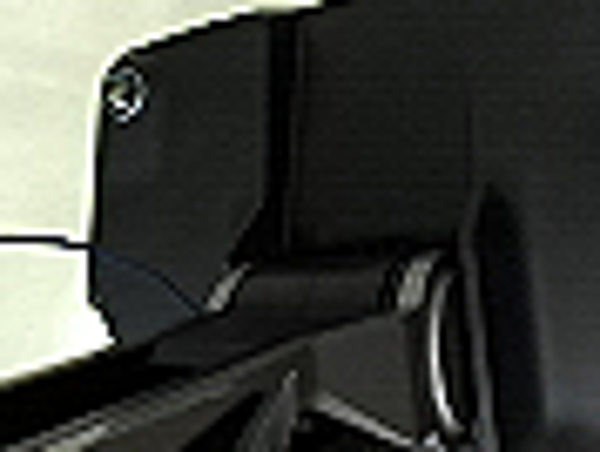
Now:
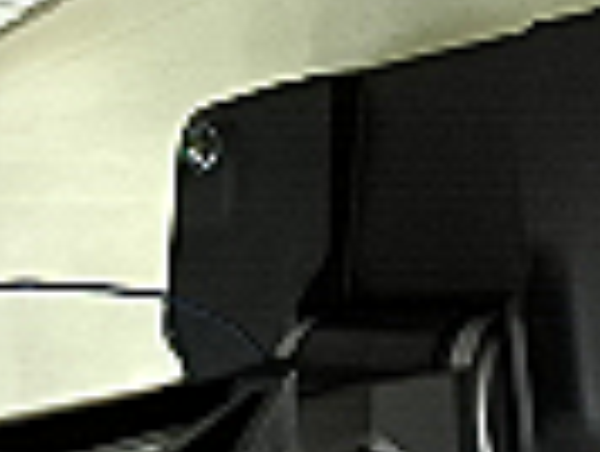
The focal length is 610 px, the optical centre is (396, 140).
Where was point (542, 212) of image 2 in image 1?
[494, 141]
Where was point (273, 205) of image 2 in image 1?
[205, 152]
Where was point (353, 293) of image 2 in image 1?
[294, 241]
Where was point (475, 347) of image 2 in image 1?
[424, 285]
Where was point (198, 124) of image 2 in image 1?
[121, 71]
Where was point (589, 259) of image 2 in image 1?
[543, 187]
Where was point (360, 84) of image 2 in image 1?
[299, 23]
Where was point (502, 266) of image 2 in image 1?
[451, 203]
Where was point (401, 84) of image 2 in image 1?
[342, 21]
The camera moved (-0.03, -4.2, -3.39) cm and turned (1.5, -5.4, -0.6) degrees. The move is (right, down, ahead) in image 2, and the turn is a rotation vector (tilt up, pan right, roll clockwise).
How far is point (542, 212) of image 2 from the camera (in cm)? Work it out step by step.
In image 1: (494, 141)
Lens distortion: small
With the camera's turn undone = (494, 141) rotated by (-1.5, 5.4, 0.6) degrees = (554, 159)
Disparity in y = 159 - 212 = -53 px
Pixels from centre = 159 - 140 = 19 px
Depth = (focal length × move down - pixels from centre × move ahead) / disparity = (610 × (-4.2) - 19 × (-3.39)) / (-53) = (-2562 - (-64.41)) / (-53) = -2497.59 / (-53) = 47.1 cm
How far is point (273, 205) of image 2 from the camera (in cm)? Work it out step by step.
In image 1: (205, 152)
Lens distortion: small
With the camera's turn undone = (205, 152) rotated by (-1.5, 5.4, 0.6) degrees = (266, 166)
Disparity in y = 166 - 205 = -39 px
Pixels from centre = 166 - 140 = 26 px
Depth = (focal length × move down - pixels from centre × move ahead) / disparity = (610 × (-4.2) - 26 × (-3.39)) / (-39) = (-2562 - (-88.14)) / (-39) = -2473.86 / (-39) = 63.4 cm
